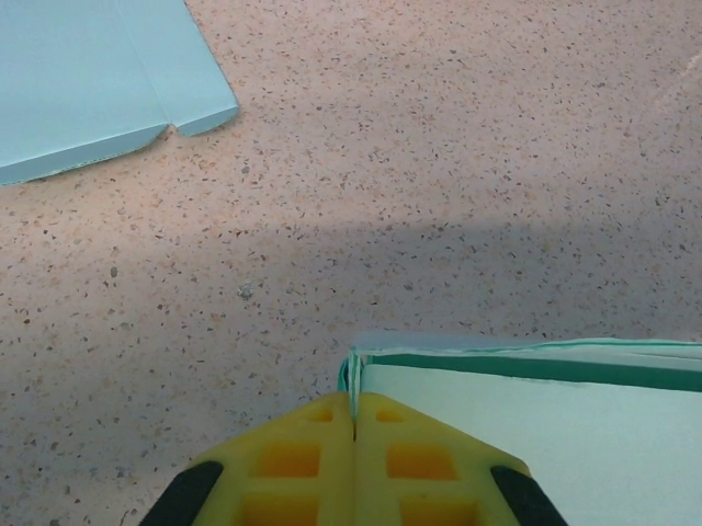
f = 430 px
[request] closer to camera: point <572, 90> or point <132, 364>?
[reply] point <132, 364>
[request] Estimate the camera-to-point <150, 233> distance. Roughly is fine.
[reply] 8 inches
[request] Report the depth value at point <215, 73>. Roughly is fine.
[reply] 10 inches
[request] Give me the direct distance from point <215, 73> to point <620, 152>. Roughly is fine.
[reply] 10 inches
